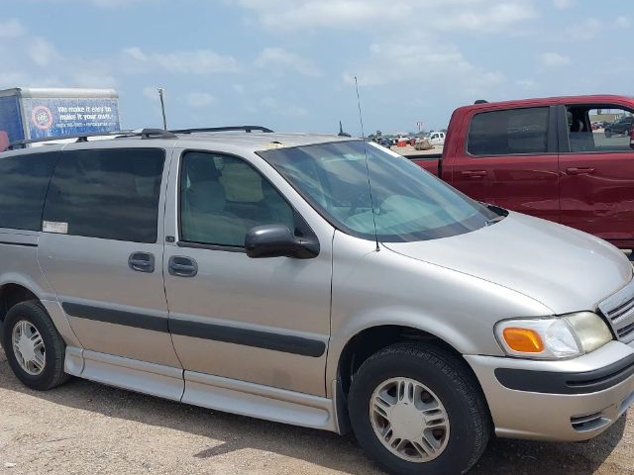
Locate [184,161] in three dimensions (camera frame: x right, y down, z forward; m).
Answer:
(-0.83, -0.47, 4.76)

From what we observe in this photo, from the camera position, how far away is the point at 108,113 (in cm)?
1426

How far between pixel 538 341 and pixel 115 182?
117 inches

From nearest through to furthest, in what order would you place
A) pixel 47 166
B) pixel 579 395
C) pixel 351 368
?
pixel 579 395 < pixel 351 368 < pixel 47 166

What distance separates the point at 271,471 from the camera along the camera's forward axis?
4111 mm

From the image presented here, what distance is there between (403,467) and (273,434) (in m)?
1.04

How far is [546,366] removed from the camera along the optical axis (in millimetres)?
3434

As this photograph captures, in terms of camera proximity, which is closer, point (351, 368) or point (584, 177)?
point (351, 368)

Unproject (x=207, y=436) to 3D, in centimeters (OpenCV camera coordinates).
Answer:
(-68, 124, 467)

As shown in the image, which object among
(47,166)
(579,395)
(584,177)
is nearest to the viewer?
(579,395)

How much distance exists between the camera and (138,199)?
16.1ft

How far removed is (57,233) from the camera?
17.5 feet

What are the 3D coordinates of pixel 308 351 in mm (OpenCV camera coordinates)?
(-46, 623, 4119)

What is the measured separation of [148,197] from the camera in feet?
15.9

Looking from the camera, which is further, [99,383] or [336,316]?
[99,383]

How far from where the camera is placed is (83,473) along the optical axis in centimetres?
424

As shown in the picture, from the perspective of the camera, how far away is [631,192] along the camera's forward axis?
7742 mm

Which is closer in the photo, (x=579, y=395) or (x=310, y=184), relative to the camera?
(x=579, y=395)

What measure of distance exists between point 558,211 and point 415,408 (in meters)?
4.94

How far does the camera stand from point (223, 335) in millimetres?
4446

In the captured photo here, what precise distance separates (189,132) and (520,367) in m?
3.26

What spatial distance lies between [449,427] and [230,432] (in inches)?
63.1

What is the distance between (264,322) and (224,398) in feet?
2.18
